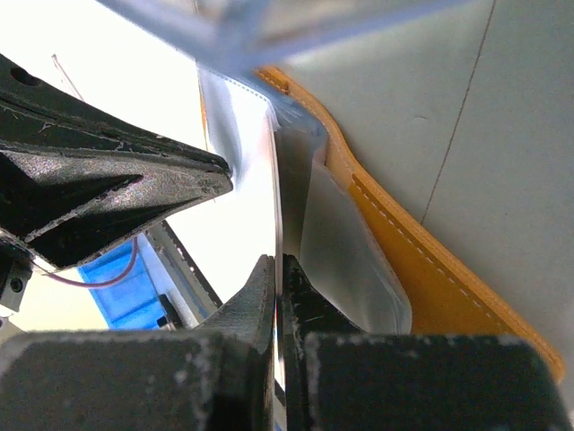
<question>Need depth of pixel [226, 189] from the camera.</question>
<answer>0.163 meters.</answer>
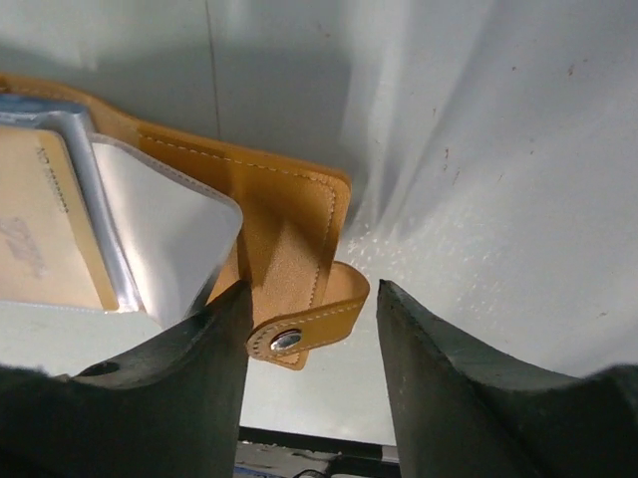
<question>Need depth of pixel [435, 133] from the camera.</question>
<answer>0.121 meters.</answer>
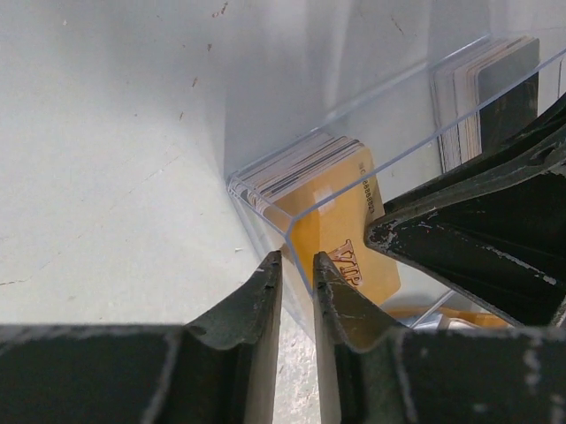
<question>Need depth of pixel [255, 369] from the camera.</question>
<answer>0.061 meters.</answer>
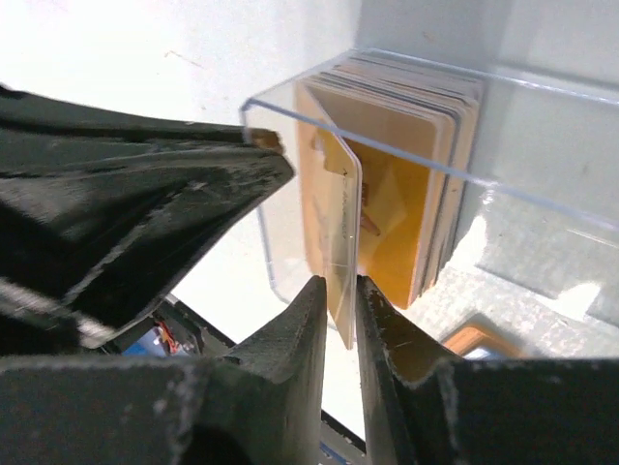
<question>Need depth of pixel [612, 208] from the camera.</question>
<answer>0.135 meters.</answer>
